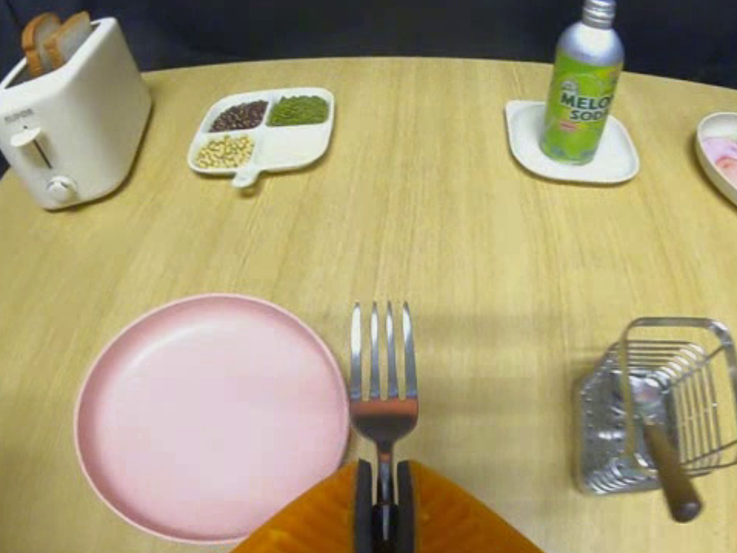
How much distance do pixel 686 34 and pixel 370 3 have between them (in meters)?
0.485

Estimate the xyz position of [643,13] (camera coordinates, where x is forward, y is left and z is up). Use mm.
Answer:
(552, -395, 433)

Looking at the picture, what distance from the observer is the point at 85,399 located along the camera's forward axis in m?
0.313

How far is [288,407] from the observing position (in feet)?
1.058

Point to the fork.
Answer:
[385,413]

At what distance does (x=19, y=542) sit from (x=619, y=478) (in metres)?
0.404

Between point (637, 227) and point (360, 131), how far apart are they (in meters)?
0.309

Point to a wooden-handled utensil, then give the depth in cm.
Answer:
(668, 464), 17.0 cm

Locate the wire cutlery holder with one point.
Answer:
[665,404]

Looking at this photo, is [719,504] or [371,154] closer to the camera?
[719,504]

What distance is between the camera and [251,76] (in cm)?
64.3

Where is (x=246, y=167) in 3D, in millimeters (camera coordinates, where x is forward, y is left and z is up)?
(476, 120, 123)

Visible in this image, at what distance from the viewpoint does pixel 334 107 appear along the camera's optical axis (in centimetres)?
57.0

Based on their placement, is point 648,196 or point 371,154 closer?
point 648,196

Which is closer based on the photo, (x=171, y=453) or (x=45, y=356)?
(x=171, y=453)

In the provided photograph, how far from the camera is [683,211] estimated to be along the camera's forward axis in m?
0.413

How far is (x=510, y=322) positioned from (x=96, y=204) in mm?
441

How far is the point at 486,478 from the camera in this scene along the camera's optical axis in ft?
0.940

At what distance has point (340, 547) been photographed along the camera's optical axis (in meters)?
0.096

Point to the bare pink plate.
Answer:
(213, 415)

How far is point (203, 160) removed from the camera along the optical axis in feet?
1.624
